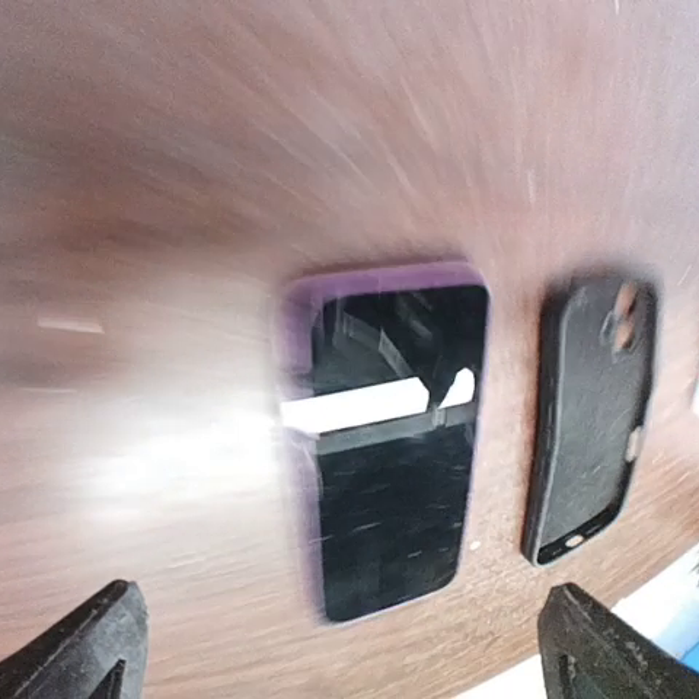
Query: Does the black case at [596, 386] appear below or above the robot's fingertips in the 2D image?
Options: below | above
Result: above
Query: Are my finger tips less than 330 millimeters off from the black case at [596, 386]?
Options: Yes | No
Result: Yes
